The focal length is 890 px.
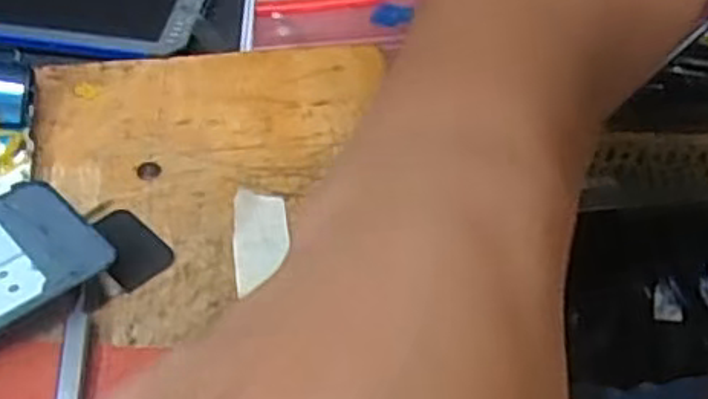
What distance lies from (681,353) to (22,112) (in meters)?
0.655

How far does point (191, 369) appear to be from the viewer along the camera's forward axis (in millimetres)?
171

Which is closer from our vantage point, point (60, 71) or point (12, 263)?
point (12, 263)

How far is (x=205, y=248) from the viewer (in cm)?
36.4

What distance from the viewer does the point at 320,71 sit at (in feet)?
1.457

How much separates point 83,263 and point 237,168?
10.0 cm

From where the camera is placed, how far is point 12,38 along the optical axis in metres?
0.470

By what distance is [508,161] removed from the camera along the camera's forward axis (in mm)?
200

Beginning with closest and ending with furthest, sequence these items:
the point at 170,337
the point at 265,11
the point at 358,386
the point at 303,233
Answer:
the point at 358,386, the point at 303,233, the point at 170,337, the point at 265,11

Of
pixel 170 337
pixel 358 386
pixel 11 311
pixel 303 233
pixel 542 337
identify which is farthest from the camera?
pixel 170 337

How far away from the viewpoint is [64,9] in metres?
0.537

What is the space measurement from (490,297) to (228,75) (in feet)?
0.948

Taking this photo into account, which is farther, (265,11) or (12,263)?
(265,11)

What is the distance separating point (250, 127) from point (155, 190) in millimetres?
58

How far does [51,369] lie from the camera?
310 millimetres

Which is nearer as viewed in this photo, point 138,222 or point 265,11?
point 138,222

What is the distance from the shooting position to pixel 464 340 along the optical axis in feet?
0.546

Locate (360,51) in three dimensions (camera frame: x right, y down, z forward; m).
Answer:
(0.003, -0.077, 0.461)

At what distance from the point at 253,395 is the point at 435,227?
0.174ft

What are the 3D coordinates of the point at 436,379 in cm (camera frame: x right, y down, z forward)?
(1.4, 3.1, 15.8)

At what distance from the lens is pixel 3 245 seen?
325 millimetres

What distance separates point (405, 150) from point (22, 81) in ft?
0.821

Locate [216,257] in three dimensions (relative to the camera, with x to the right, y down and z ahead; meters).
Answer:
(-0.057, 0.024, 0.361)
